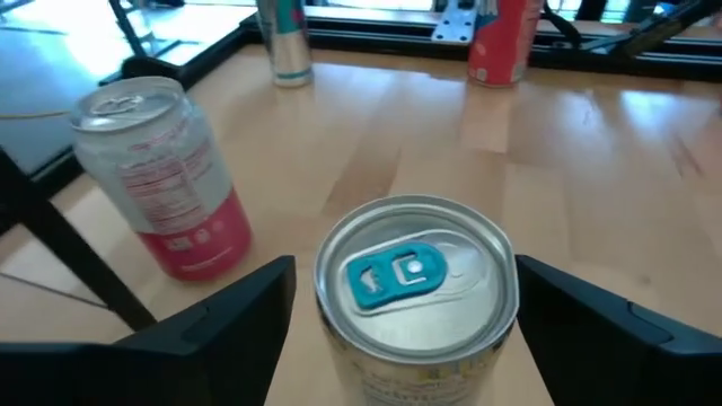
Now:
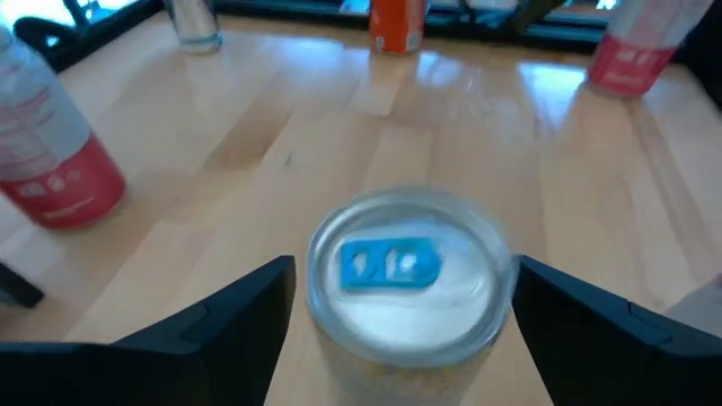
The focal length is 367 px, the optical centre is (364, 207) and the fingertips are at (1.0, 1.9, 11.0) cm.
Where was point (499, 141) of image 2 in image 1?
[638, 182]
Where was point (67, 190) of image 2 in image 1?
[211, 241]
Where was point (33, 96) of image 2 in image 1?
[196, 148]
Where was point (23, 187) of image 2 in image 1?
[173, 241]
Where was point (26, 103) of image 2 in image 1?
[191, 156]
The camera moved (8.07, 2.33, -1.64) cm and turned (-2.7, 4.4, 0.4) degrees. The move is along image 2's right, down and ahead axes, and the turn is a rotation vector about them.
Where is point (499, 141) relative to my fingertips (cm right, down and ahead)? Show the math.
In image 1: (638, 182)
Lens distortion: small
Corrected for the turn = (638, 182) rotated by (2.7, -4.4, -0.4) degrees = (597, 165)
Disparity in x = 597 − 499 = 98 px
Pixels from centre = 597 − 364 = 233 px
Depth = (focal length × move right − pixels from centre × move ahead) / disparity = (367 × 8.07 − 233 × (-1.64)) / 98 = (2961.69 − (-382.12)) / 98 = 3343.81 / 98 = 34.1 cm
Right of the camera = (x − centre x) × depth / focal length = (499 − 364) × 34.1 / 367 = 12.5 cm
Down from the camera = (y − centre y) × depth / focal length = (141 − 207) × 34.1 / 367 = -6.1 cm
From the fingertips = (right, down, depth) − fingertips = (12.5, -6.1, 34.1) − (1.0, 1.9, 11.0) = (11.5, -8.0, 23.1) cm
Between the fingers? no
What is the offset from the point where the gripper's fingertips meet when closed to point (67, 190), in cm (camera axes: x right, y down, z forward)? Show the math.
In image 1: (211, 241)
Lens distortion: small
Corrected for the turn = (211, 241) rotated by (2.7, -4.4, -0.4) degrees = (178, 226)
Disparity in x = 178 − 67 = 111 px
Pixels from centre = 178 − 364 = -186 px
Depth = (focal length × move right − pixels from centre × move ahead) / disparity = (367 × 8.07 − (-186) × (-1.64)) / 111 = (2961.69 − 305.04) / 111 = 2656.65 / 111 = 23.9 cm
Right of the camera ≈ -19.6 cm
Down from the camera ≈ -1.2 cm
From the fingertips = (right, down, depth) − fingertips = (-19.6, -1.2, 23.9) − (1.0, 1.9, 11.0) = (-20.6, -3.1, 12.9) cm
Between the fingers? no
